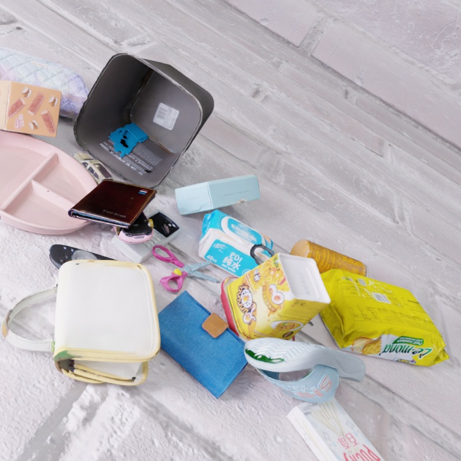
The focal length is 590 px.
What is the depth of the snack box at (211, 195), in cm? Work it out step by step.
Opposite edges: (176, 202), (259, 186)
Physical span ≈ 15.7 cm
Span in the image = √((259 - 176)² + (202 - 186)²) = 85 px
Depth = focal length · physical span / span in the image = 590 · 15.7 / 85 = 109.0 cm
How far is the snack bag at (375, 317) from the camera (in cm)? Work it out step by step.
Opposite edges: (319, 313), (445, 343)
Physical span ≈ 22.9 cm
Span in the image = √((445 - 319)² + (343 - 313)²) = 130 px
Depth = focal length · physical span / span in the image = 590 · 22.9 / 130 = 103.9 cm
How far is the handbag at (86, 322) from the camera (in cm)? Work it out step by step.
Opposite edges: (1, 326), (159, 326)
Physical span ≈ 19.0 cm
Span in the image = 159 - 1 = 158 px
Depth = focal length · physical span / span in the image = 590 · 19.0 / 158 = 70.9 cm
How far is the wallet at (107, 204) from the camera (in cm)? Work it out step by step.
Opposite edges: (68, 214), (156, 191)
Physical span ≈ 13.6 cm
Span in the image = √((156 - 68)² + (214 - 191)²) = 91 px
Depth = focal length · physical span / span in the image = 590 · 13.6 / 91 = 88.2 cm
